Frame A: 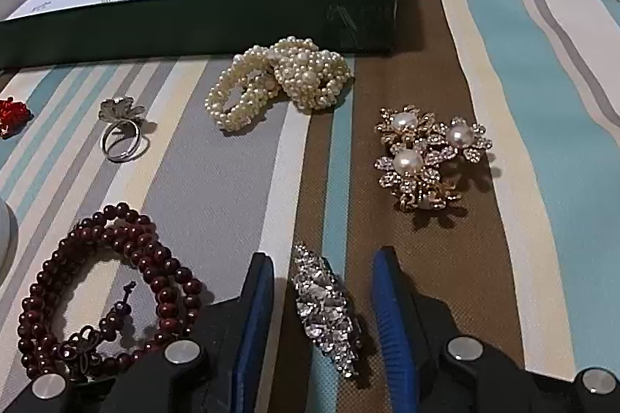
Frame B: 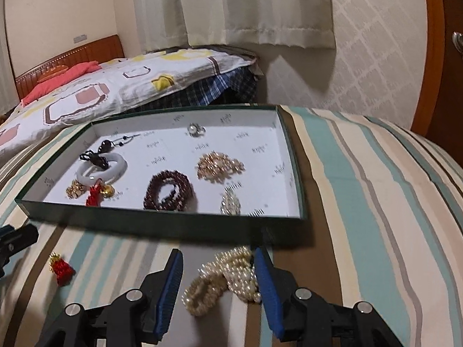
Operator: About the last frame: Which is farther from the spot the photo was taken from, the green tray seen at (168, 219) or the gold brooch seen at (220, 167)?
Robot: gold brooch
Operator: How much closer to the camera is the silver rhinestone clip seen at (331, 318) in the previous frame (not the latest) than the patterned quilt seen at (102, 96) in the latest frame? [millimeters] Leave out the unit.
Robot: 499
